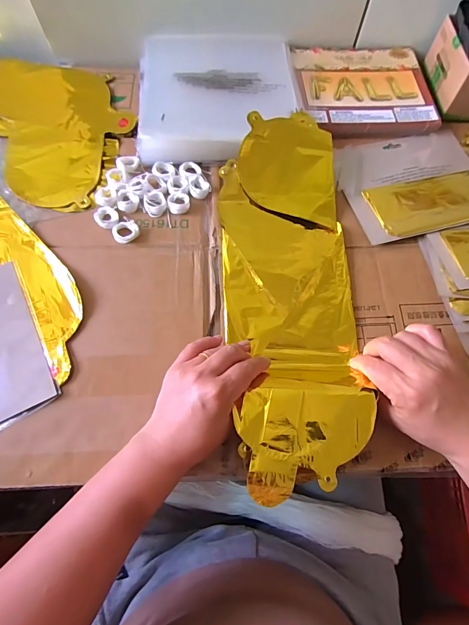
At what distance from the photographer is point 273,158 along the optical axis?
430mm

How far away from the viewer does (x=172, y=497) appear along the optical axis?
0.46 metres

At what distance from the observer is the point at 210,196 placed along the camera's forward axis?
1.448 ft

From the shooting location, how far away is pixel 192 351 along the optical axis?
12.85 inches

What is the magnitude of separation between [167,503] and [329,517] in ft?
0.72

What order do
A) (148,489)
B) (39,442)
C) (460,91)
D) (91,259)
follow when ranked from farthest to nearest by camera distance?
(460,91), (91,259), (39,442), (148,489)

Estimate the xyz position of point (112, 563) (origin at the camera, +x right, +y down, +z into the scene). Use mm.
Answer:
(-94, 193, 259)

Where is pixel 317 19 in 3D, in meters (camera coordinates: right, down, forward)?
(0.124, -0.436, 0.522)

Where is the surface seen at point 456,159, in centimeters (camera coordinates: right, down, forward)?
(30.5, -21.0, 47.0)

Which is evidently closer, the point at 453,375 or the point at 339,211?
the point at 453,375

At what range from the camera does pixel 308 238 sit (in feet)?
1.37

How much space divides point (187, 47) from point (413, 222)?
417mm

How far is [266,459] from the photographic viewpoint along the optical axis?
285 mm

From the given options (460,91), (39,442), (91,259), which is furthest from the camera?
(460,91)

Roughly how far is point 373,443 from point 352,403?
64mm

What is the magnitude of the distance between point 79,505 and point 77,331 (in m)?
0.17

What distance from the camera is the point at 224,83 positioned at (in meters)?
0.49

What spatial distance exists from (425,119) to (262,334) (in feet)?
1.29

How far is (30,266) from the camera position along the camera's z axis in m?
0.39

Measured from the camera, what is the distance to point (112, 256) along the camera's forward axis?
0.40 meters

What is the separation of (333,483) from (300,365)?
115 mm

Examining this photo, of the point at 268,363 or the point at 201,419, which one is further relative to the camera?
the point at 268,363

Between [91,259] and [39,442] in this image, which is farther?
[91,259]
